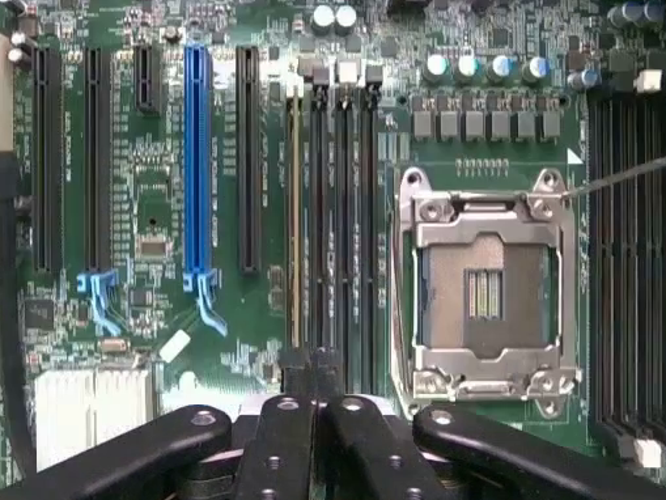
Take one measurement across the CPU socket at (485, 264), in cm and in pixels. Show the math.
Real span ~ 8.4 cm
Opposite edges: (484, 399), (486, 191)
Span in the image = sqrt((486 - 484)**2 + (399 - 191)**2) = 208 px
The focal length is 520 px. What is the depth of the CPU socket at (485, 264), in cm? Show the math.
Depth = focal length * real span / span in the image = 520 * 8.4 / 208 = 21.0 cm
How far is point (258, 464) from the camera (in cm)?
8.3
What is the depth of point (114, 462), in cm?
8.5
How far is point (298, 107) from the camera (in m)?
0.206
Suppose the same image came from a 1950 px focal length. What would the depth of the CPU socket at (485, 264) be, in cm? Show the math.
Depth = focal length * real span / span in the image = 1950 * 8.4 / 208 = 78.8 cm
